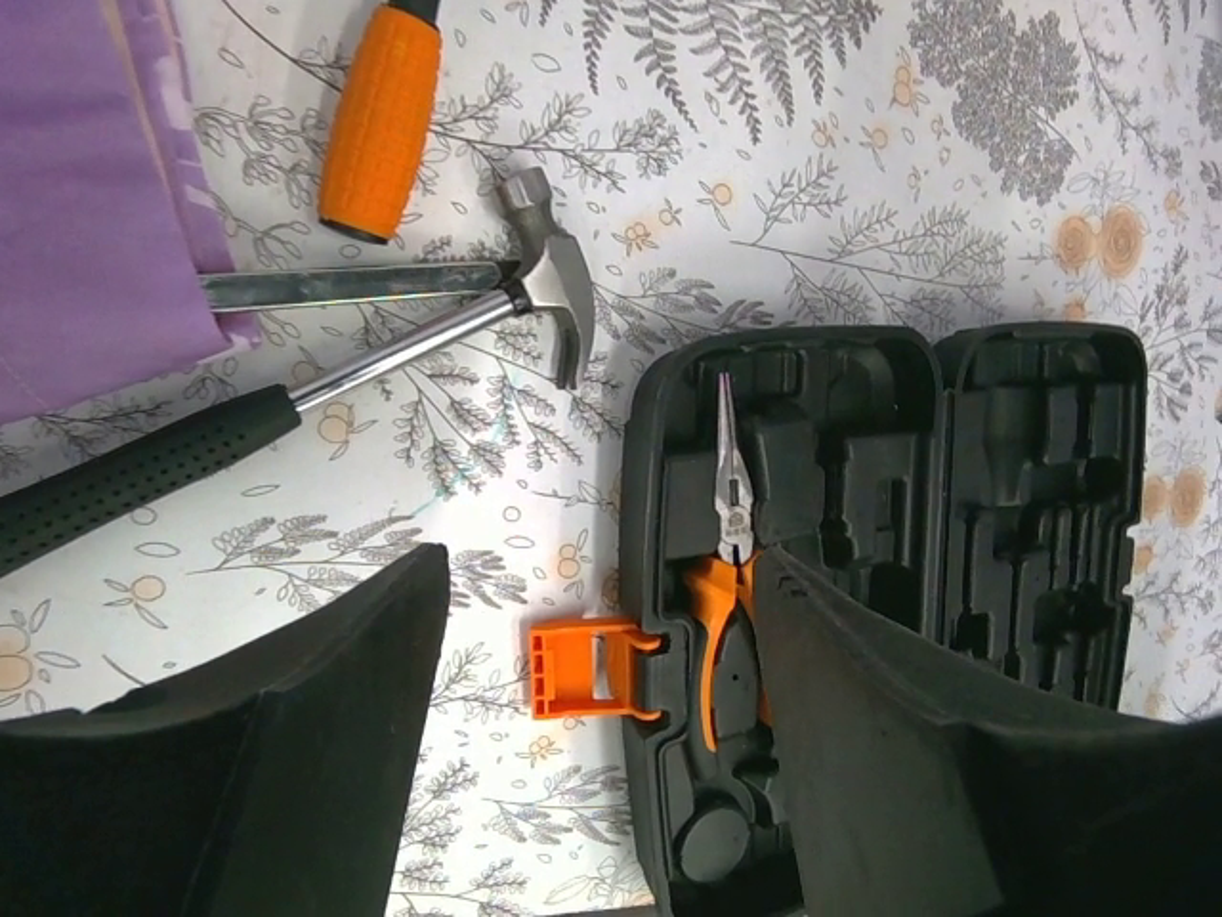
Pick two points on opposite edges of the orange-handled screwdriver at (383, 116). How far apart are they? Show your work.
True size ≈ 2.6 cm
Edges: (336, 105), (429, 127)
Size in pixels = √((429 - 336)² + (127 - 105)²) = 96 px
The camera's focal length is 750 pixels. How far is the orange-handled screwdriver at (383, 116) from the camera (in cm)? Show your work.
Distance from the camera = focal length × true size / size in pixels = 750 × 2.6 / 96 = 20.3 cm
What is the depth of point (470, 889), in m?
0.287
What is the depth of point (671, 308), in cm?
29.0
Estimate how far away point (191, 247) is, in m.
0.204
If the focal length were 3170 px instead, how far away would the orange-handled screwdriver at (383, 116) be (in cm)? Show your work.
Distance from the camera = focal length × true size / size in pixels = 3170 × 2.6 / 96 = 85.9 cm
